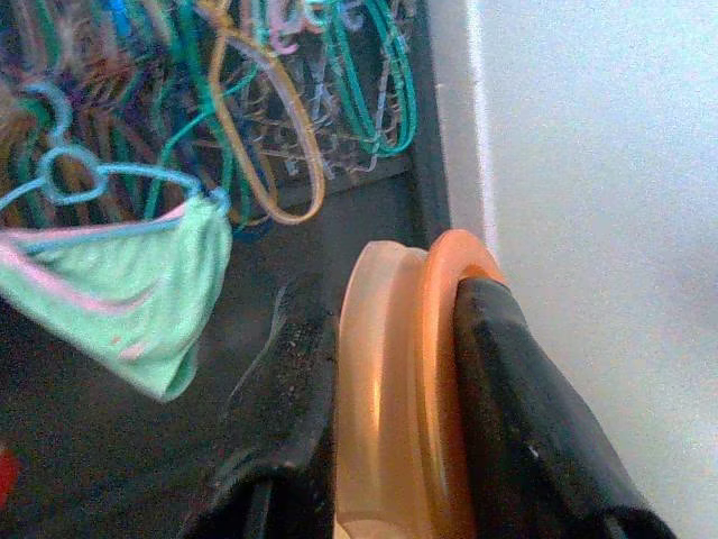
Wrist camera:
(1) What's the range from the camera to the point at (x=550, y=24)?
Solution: approximately 17.3 inches
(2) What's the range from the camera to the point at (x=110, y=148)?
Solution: approximately 17.7 inches
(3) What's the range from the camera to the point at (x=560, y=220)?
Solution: approximately 20.2 inches
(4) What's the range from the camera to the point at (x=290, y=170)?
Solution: approximately 21.8 inches
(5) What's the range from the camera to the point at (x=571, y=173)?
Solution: approximately 18.8 inches
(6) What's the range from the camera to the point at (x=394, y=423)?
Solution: approximately 2.9 inches
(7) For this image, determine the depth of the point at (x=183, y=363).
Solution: approximately 17.5 inches
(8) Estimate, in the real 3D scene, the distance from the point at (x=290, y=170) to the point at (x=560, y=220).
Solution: approximately 12.6 inches
